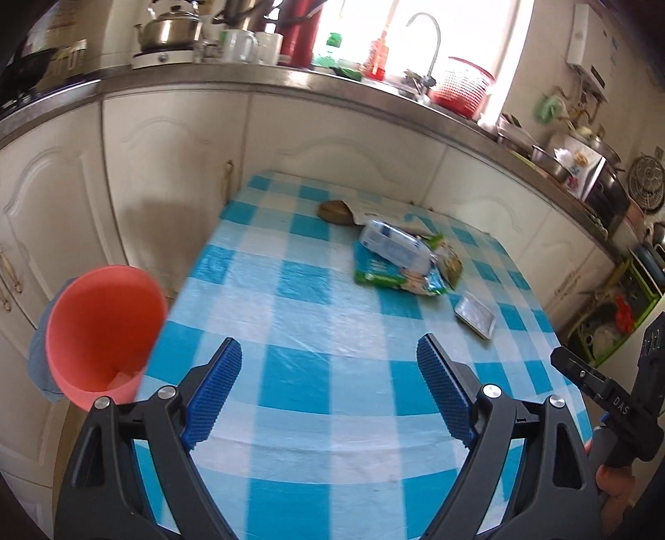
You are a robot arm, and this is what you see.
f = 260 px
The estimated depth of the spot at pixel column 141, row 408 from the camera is 5.8 centimeters.
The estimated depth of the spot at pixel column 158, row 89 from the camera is 34.1 centimeters.
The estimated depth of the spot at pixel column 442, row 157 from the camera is 45.9 centimeters.
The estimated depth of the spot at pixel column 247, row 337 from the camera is 20.6 centimeters.
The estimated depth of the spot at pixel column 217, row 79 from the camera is 33.6 centimeters.
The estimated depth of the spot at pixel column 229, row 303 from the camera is 22.6 centimeters.
